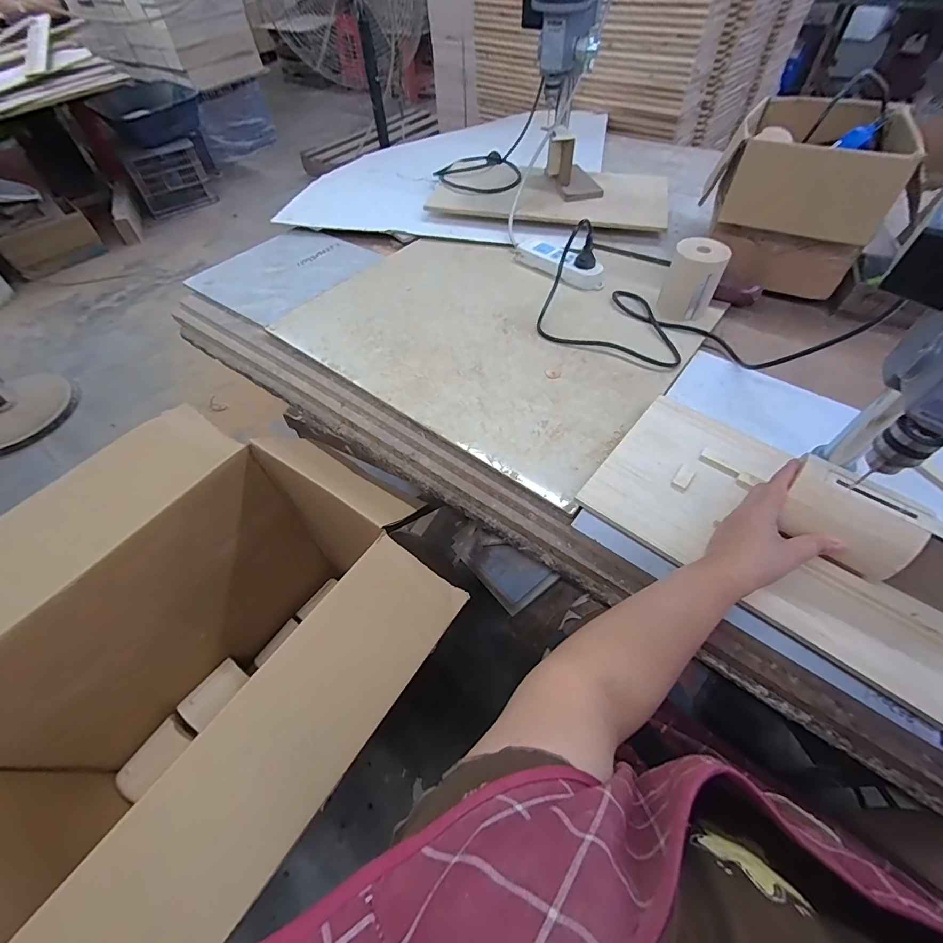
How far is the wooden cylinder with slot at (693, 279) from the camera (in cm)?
68.6
